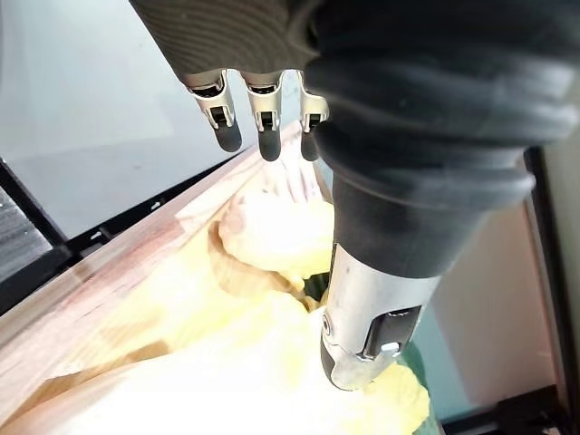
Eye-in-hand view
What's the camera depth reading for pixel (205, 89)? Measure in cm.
About 11.3 centimetres.

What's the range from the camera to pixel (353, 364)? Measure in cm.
About 12.8 centimetres.

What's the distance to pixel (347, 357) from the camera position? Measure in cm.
About 12.7 centimetres.

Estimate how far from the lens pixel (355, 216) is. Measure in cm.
About 7.9 centimetres.

